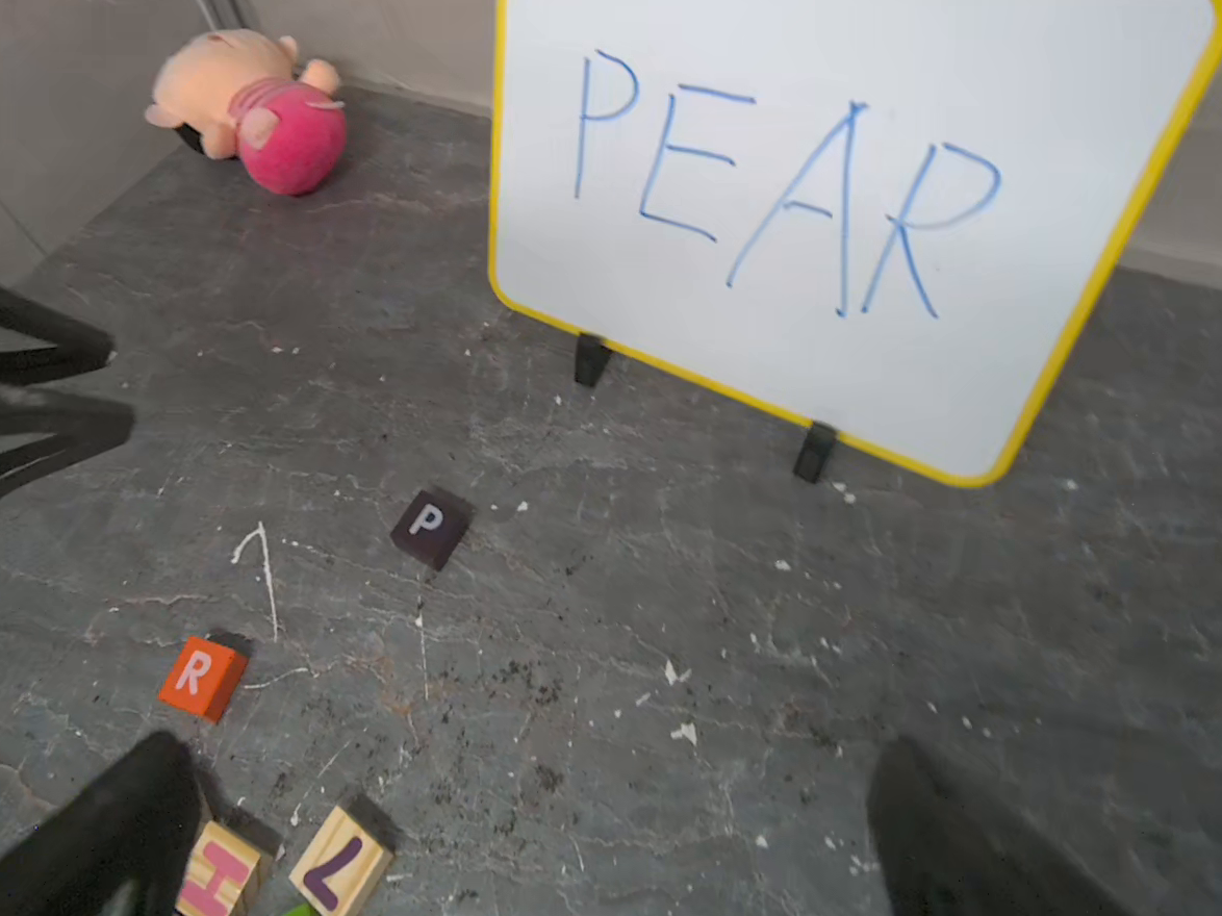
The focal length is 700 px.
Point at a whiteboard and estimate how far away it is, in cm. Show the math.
Pixel: (835, 141)
Endpoints: (493, 167), (1131, 228)
Size in the image = √((1131 - 493)² + (228 - 167)²) = 641 px
Actual size ≈ 30.2 cm
Distance from the camera = focal length · actual size / size in the image = 700 · 30.2 / 641 = 33.0 cm
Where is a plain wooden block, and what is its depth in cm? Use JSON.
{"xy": [224, 865], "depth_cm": 29.4}
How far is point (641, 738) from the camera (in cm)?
31.4
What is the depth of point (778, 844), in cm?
28.5
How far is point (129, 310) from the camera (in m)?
0.528
